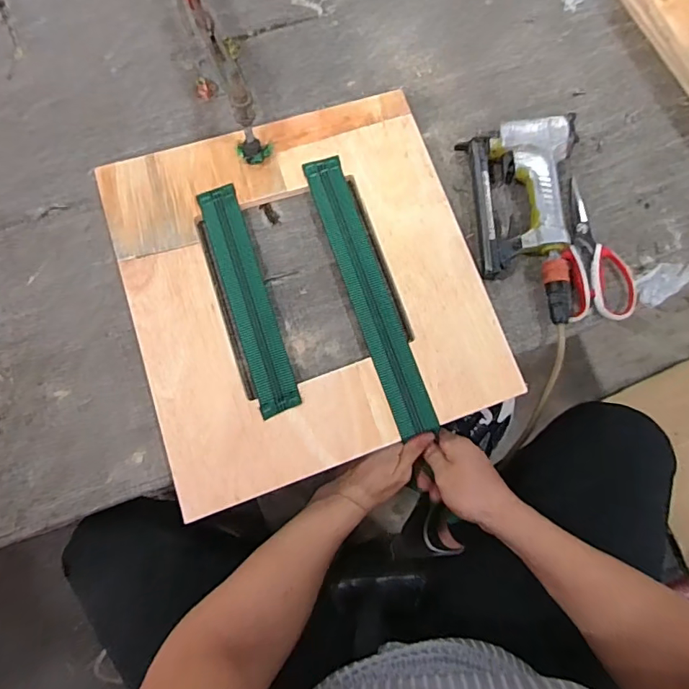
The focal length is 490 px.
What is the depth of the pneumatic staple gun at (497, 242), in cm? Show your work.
Edge pixels: (538, 119), (555, 325)
True size parallel to the image plane ≈ 24.8 cm
Size in the image = sqrt((555 - 538)^2 + (325 - 119)^2) = 207 px
Distance from the camera = focal length * true size / size in the image = 490 * 24.8 / 207 = 58.7 cm
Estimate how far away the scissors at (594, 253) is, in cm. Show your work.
Edge pixels: (569, 177), (585, 317)
True size parallel to the image plane ≈ 17.3 cm
Size in the image = sqrt((585 - 569)^2 + (317 - 177)^2) = 141 px
Distance from the camera = focal length * true size / size in the image = 490 * 17.3 / 141 = 60.1 cm
